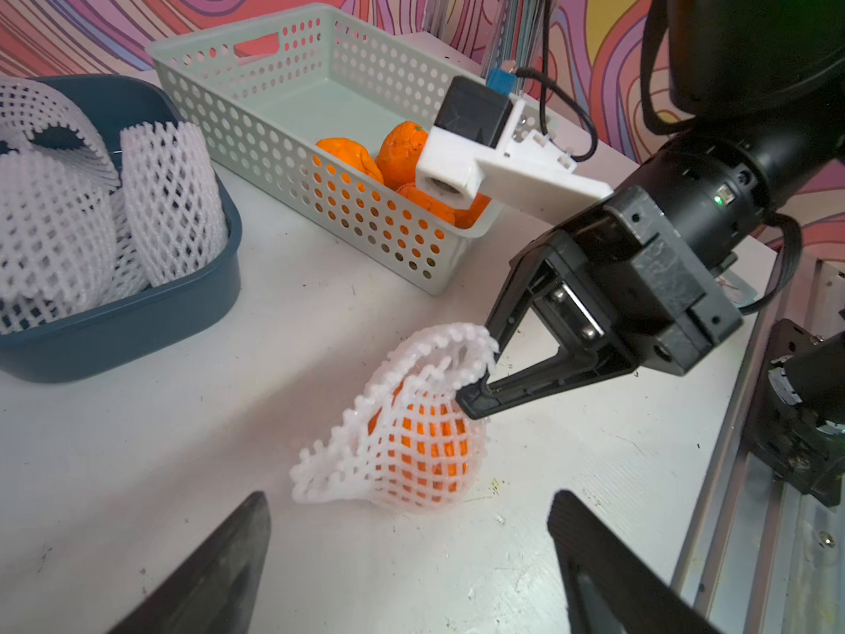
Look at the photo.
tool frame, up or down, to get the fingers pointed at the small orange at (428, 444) Down
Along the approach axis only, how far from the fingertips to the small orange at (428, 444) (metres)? Around 0.062 metres
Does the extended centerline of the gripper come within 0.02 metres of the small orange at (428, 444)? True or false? False
